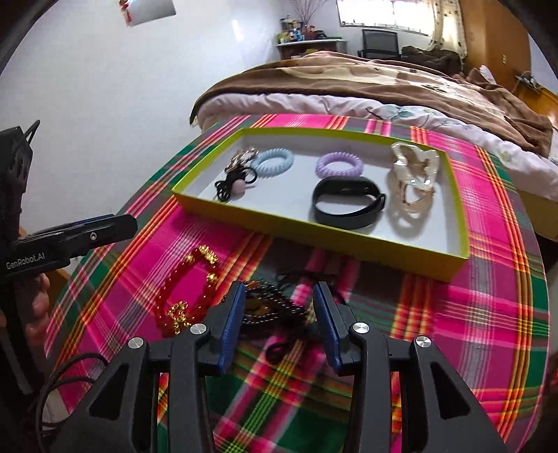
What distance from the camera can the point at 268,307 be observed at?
138 millimetres

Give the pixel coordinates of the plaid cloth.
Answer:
(471, 314)

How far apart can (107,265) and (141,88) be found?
1.354 meters

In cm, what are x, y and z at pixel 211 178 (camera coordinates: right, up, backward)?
(-8.5, 7.2, -26.3)

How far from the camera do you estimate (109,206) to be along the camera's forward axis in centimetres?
102.4

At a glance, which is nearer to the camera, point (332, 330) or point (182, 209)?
point (332, 330)

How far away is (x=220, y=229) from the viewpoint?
207 millimetres

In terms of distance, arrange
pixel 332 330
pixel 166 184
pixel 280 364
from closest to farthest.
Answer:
pixel 332 330 → pixel 280 364 → pixel 166 184

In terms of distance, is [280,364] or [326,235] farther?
[326,235]

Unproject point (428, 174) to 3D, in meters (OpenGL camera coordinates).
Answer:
(0.135, 0.053, -0.151)

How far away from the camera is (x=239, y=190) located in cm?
22.6

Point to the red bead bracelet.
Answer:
(188, 289)

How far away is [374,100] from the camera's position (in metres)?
0.521

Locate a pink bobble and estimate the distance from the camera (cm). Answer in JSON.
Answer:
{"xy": [234, 185], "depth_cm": 22.3}

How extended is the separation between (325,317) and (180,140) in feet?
5.283

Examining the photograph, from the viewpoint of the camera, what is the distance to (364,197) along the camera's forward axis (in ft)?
0.631

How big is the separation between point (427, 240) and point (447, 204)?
0.175 ft

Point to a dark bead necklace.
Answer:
(269, 307)

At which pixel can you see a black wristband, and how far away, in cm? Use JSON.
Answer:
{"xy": [349, 204], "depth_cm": 19.1}

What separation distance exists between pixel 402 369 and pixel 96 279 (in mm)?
310

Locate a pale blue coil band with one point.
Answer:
[274, 161]

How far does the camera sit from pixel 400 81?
685mm

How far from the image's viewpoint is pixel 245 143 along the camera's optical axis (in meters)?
0.297
